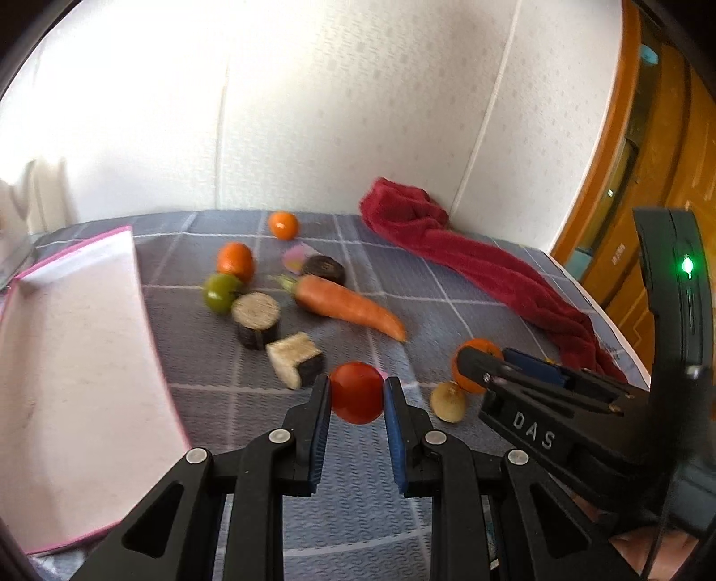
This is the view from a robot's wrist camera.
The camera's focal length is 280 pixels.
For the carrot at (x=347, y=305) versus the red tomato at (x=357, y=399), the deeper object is the carrot.
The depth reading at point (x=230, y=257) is 21.6cm.
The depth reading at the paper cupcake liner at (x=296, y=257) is 29.4cm.
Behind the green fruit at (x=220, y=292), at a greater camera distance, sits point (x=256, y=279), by 5.8cm.
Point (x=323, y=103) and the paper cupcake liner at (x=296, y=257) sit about 22.1cm from each other.
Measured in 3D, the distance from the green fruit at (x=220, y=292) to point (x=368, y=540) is 19.7cm.
